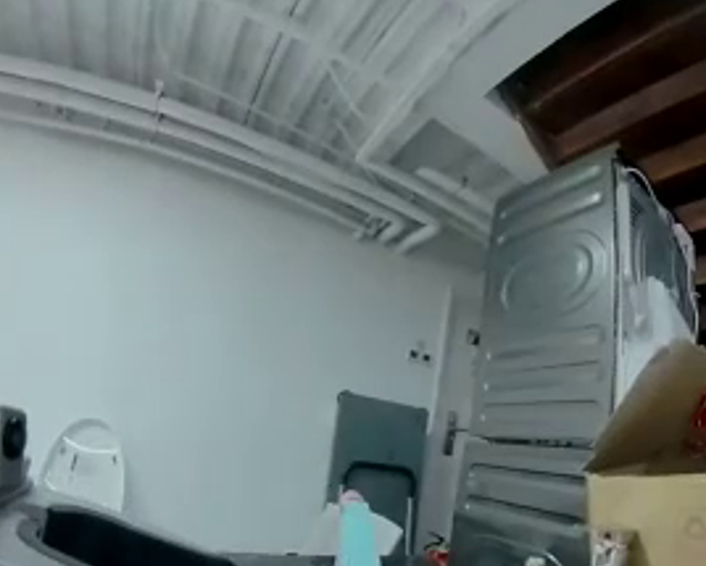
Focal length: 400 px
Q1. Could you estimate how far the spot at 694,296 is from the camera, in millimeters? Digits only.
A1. 958

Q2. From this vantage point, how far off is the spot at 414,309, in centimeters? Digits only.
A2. 286.7

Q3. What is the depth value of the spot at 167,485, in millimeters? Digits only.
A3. 1884

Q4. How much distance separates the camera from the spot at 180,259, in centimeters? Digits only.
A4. 232.7

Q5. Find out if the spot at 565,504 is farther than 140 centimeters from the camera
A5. No.

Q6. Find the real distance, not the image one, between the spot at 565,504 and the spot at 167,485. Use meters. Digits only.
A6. 1.967

